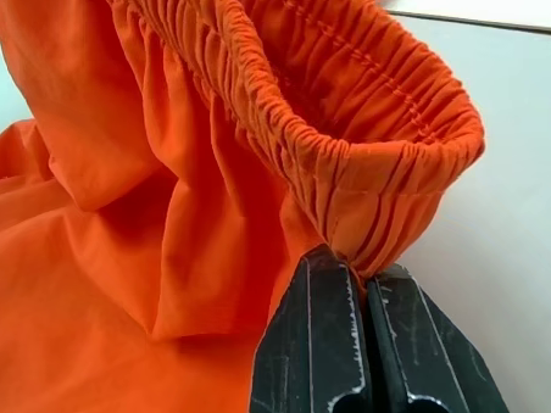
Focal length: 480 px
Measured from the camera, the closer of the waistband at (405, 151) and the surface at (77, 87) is the waistband at (405, 151).
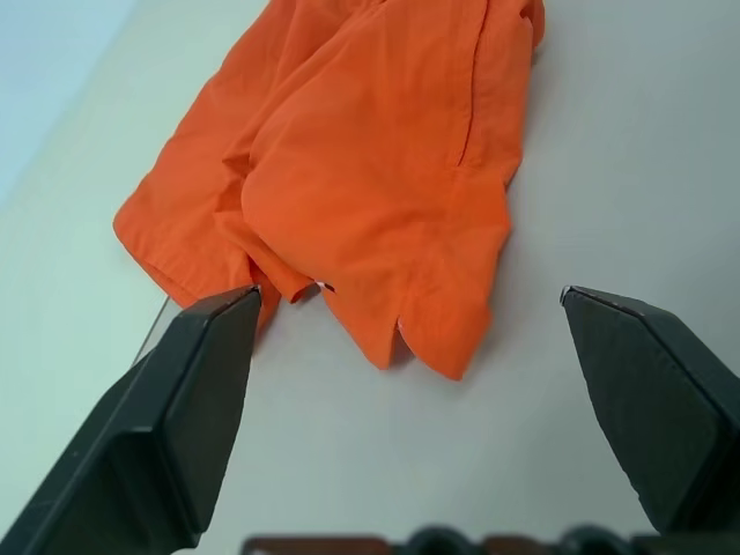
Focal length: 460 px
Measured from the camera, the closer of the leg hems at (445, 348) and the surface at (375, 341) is the leg hems at (445, 348).
